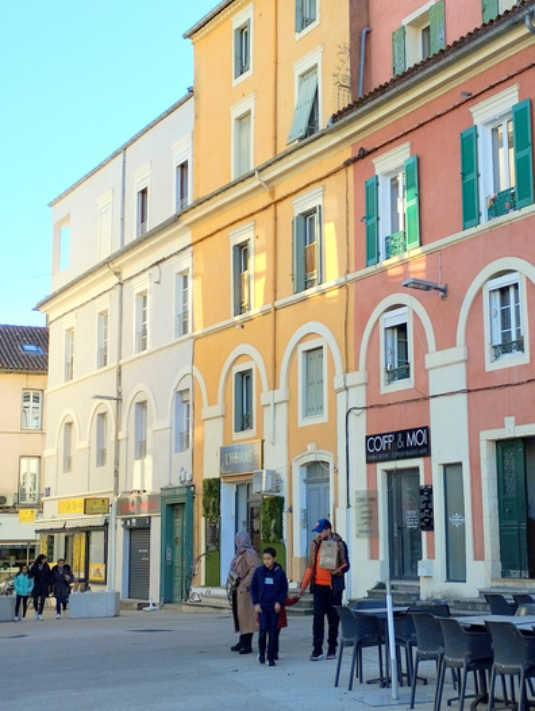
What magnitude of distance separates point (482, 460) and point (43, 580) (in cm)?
1414

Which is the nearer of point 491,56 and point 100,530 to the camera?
point 491,56

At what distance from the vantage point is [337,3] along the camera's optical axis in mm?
26572

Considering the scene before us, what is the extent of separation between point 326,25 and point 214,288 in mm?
7455

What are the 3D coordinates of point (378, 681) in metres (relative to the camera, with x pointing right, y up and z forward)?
(1.11, -3.23, 12.58)

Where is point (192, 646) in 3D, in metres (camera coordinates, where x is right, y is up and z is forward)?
(-1.07, -4.16, 18.30)

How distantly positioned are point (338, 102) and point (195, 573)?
11.9 m

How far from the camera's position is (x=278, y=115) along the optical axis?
93.9 ft

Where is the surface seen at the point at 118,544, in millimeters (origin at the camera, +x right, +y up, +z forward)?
(-4244, -5358, 36392)

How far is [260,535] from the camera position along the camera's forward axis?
90.7 ft

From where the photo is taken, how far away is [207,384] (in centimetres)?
3124

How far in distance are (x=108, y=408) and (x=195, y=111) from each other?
10013mm

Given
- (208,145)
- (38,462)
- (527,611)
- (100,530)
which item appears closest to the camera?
(527,611)

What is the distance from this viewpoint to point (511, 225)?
2030 cm

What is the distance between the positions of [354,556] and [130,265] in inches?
610

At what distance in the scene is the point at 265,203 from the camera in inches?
1131

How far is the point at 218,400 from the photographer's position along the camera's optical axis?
30.6 metres

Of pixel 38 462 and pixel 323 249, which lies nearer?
pixel 323 249

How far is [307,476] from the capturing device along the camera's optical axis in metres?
26.5

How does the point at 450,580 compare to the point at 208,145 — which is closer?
the point at 450,580

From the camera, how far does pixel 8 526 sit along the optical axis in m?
53.1

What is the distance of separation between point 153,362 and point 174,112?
6999 mm

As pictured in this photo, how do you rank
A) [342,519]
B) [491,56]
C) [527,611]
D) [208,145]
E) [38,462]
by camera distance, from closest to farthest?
1. [527,611]
2. [491,56]
3. [342,519]
4. [208,145]
5. [38,462]
